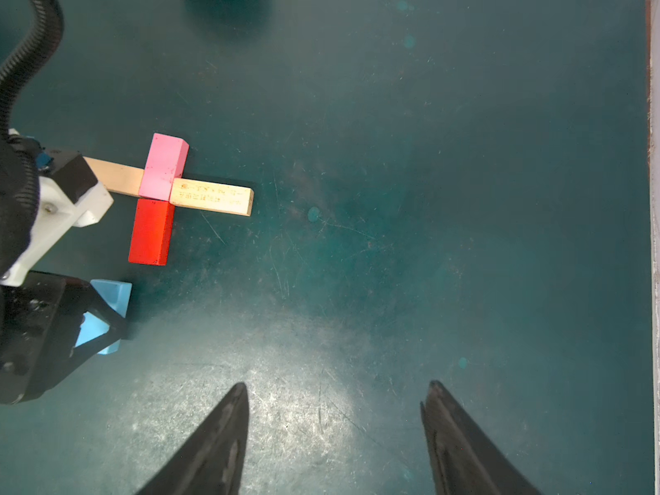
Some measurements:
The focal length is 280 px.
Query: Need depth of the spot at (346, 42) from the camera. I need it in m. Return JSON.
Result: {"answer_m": 0.322}
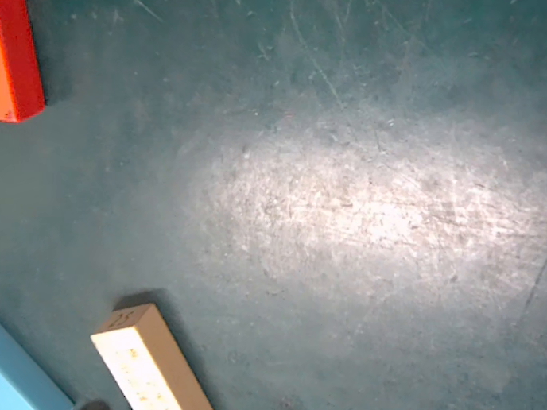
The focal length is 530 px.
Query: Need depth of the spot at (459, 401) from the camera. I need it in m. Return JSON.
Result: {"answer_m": 0.204}
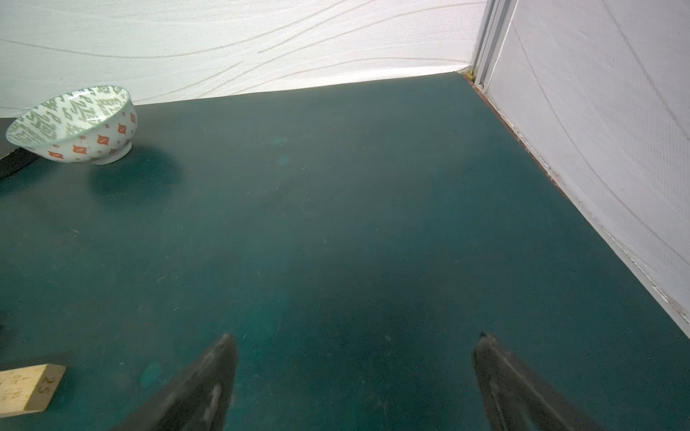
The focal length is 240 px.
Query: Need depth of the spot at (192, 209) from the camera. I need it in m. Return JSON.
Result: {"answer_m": 0.271}
